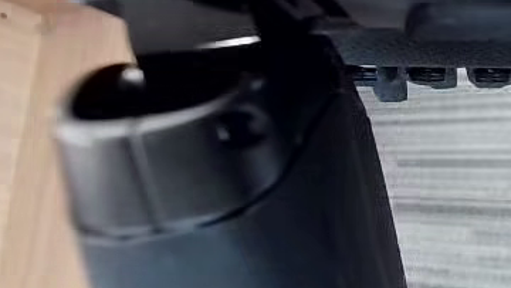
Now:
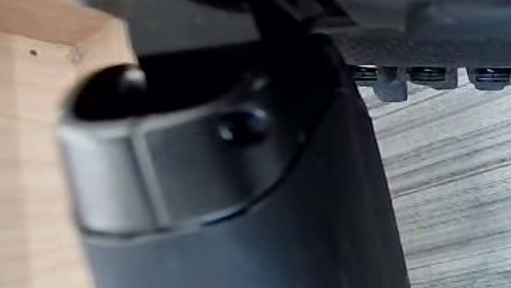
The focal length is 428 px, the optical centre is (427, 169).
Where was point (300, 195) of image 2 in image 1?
on the gripper
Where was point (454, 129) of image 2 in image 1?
hidden
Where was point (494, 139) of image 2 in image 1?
hidden
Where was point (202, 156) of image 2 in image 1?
on the gripper
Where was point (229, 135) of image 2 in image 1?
on the gripper
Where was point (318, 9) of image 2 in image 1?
on the gripper
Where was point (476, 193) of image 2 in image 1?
out of view
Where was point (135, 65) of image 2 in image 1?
on the gripper
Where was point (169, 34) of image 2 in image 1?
on the gripper
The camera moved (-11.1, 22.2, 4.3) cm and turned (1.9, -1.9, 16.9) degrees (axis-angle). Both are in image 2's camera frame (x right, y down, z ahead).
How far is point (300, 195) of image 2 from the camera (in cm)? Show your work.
In image 1: it moves with the camera, so can't triangulate
Depth: about 5.1 cm
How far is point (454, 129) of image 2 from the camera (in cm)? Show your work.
In image 1: hidden, so can't triangulate
Depth: about 66.5 cm
